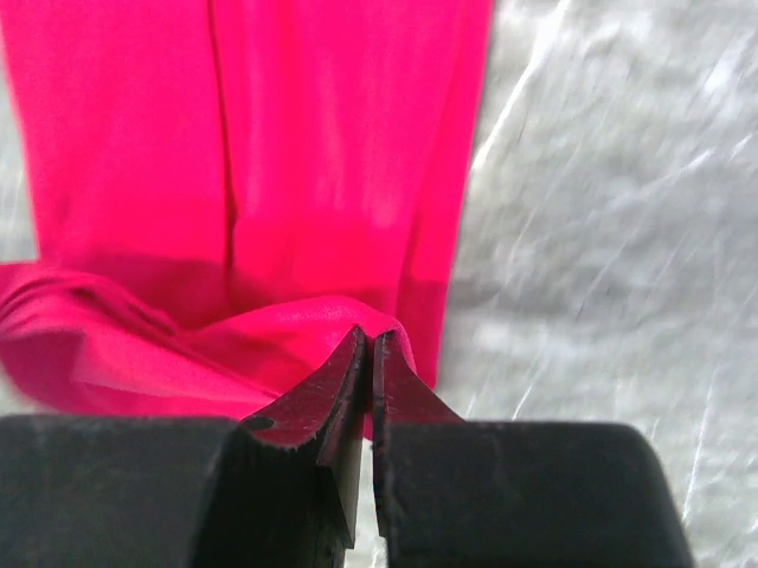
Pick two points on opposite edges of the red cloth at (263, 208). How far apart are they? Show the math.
True span ≈ 20.3 cm
Opposite edges: (33, 208), (460, 208)
Apparent span = 460 - 33 = 427 px
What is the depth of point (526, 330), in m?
0.222
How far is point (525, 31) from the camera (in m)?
0.186
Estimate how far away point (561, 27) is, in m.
0.185
